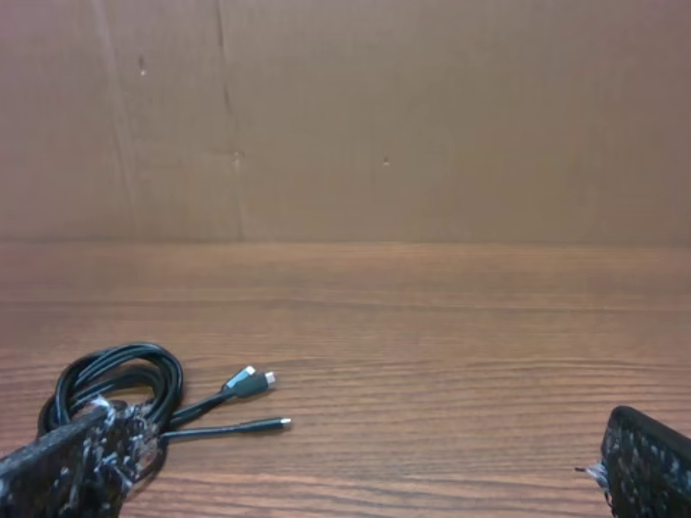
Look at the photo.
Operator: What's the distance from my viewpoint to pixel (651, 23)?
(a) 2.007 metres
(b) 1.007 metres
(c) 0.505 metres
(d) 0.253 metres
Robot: c
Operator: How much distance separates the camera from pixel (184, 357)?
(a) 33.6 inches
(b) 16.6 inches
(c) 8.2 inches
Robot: b
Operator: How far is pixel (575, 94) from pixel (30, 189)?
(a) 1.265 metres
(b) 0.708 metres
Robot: b
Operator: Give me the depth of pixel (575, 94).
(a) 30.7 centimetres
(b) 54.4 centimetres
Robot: b
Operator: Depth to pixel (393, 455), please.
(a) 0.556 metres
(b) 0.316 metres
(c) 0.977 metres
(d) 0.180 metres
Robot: b
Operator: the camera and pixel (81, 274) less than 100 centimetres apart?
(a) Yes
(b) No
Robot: a
